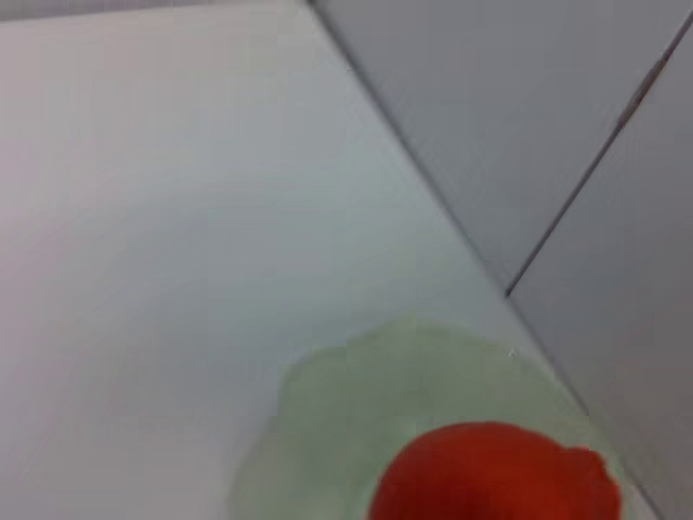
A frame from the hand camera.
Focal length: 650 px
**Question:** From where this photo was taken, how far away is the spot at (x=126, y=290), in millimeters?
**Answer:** 440 mm

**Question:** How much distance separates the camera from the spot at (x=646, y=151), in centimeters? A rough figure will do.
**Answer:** 36 cm

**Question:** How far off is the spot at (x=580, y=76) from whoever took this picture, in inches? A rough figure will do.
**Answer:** 15 in

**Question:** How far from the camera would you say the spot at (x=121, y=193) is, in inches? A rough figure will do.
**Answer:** 19 in

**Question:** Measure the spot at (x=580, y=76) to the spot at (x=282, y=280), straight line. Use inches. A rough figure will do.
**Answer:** 9 in

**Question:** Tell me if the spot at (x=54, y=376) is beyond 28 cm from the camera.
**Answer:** Yes

